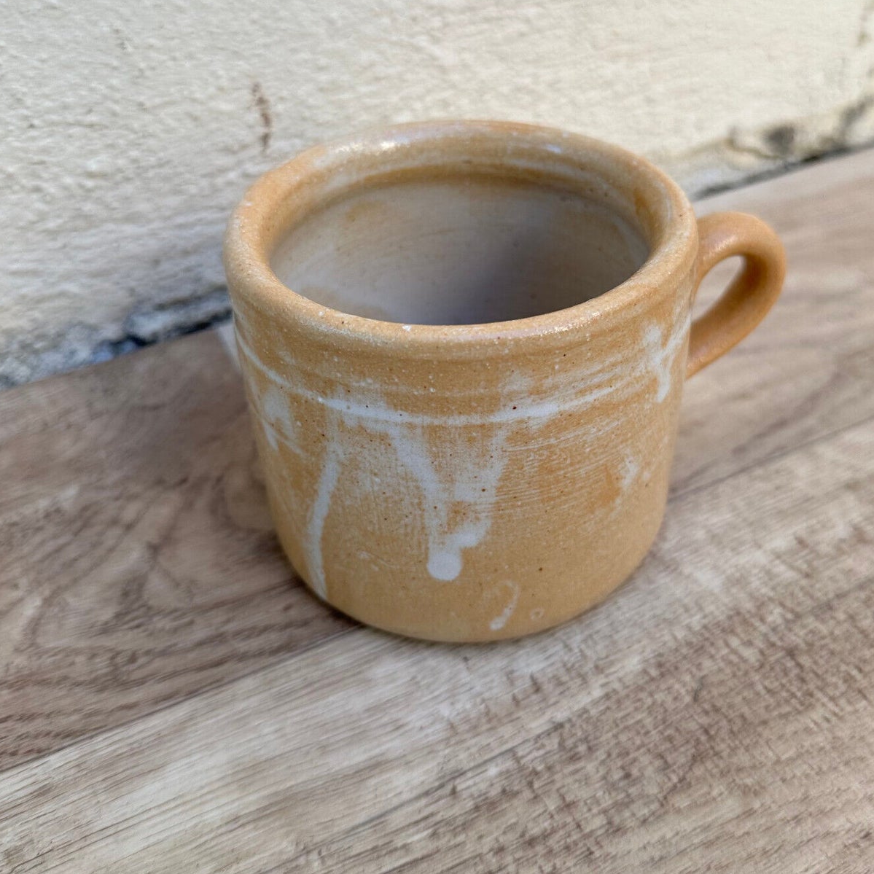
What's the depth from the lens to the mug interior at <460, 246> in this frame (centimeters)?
31 cm or so.
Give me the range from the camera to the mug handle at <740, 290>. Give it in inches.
Estimated at 12 in.
